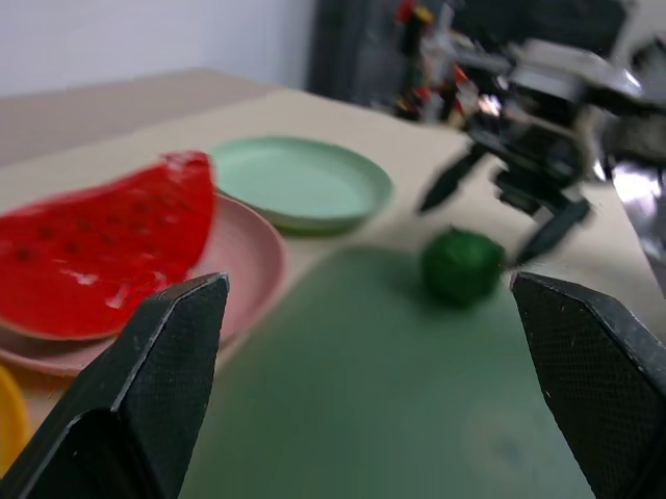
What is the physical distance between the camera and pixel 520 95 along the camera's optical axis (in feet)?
0.867

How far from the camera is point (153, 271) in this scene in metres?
0.247

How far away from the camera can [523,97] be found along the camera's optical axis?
265 millimetres

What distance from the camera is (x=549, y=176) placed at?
0.291 meters

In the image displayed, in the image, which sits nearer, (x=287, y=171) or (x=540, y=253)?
(x=540, y=253)

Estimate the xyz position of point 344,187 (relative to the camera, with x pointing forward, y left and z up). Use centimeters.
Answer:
(45.7, -1.3, 7.1)

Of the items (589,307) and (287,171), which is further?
(287,171)

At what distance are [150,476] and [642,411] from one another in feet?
0.245

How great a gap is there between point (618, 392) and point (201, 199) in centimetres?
25.1

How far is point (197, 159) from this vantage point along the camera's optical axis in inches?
10.91

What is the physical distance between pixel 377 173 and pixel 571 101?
0.790 feet

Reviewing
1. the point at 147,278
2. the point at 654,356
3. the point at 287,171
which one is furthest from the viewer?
the point at 287,171

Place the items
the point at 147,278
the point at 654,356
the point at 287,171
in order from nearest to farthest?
1. the point at 654,356
2. the point at 147,278
3. the point at 287,171

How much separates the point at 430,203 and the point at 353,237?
8.2 centimetres

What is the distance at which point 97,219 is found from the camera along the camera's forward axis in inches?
8.96

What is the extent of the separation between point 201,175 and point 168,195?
0.094 ft

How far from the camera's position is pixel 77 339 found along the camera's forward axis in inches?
8.34

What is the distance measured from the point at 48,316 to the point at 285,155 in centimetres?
33.9

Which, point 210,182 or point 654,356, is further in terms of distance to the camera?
point 210,182

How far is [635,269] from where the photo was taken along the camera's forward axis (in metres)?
0.404

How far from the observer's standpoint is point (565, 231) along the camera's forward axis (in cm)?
29.4

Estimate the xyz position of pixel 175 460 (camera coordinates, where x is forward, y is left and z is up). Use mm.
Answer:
(69, 27, -36)

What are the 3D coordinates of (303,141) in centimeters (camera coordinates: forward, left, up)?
(51.2, 3.7, 13.7)
